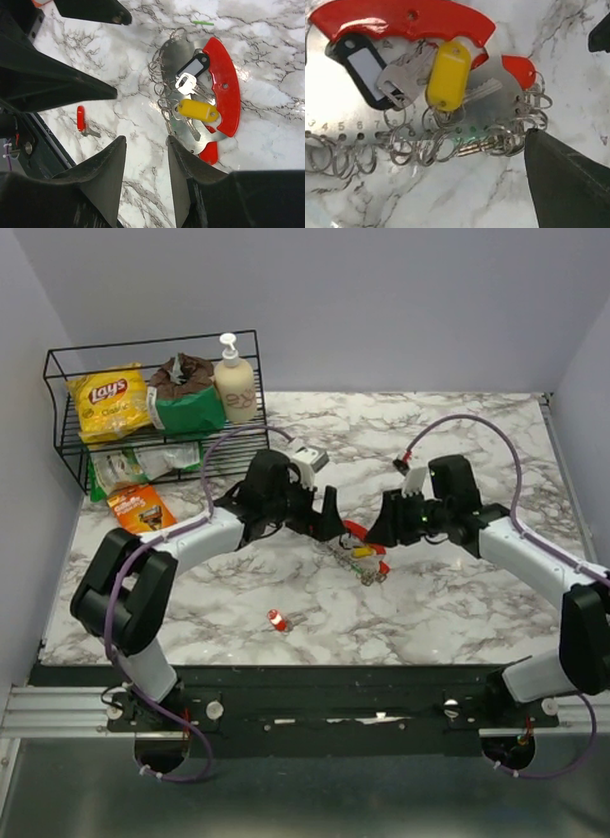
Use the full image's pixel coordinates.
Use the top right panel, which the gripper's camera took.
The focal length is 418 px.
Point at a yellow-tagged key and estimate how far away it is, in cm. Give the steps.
Position in the image: (449, 73)
Edges: (430, 72), (467, 81)
Apparent size = sqrt((467 - 430)^2 + (81 - 72)^2) = 38 px
Real size ≈ 2.3 cm
Distance = focal length * real size / apparent size = 418 * 2.3 / 38 = 25.3 cm
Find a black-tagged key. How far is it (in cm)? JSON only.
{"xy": [360, 62], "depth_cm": 23.5}
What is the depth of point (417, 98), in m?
0.251
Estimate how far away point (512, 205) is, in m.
0.276
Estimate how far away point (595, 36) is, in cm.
17.4
